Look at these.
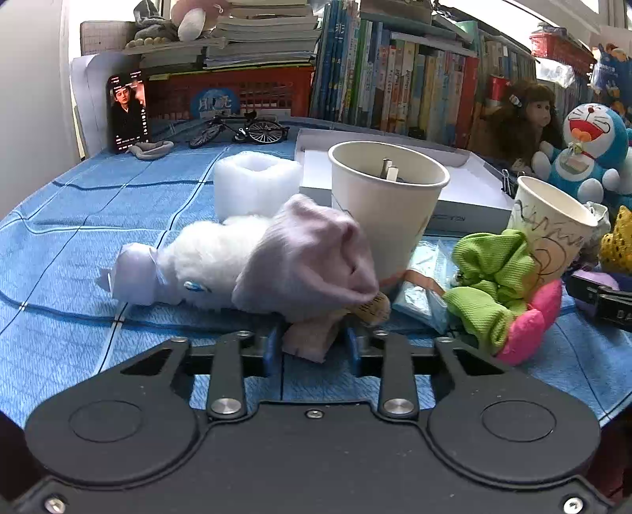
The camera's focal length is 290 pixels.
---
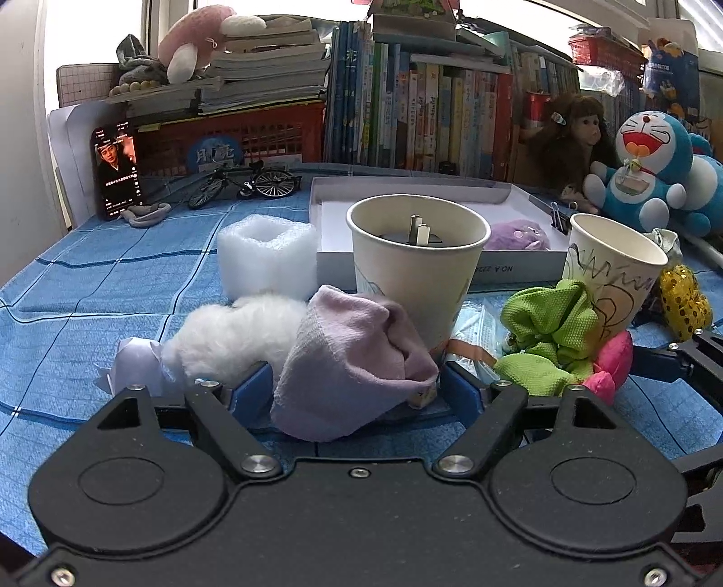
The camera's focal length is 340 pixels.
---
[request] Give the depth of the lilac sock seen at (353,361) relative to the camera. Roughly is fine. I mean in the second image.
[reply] about 5 inches
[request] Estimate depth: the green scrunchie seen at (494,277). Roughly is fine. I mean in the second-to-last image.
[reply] about 7 inches
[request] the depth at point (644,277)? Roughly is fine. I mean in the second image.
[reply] about 6 inches
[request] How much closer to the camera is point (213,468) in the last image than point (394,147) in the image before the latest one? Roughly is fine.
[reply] 6 inches
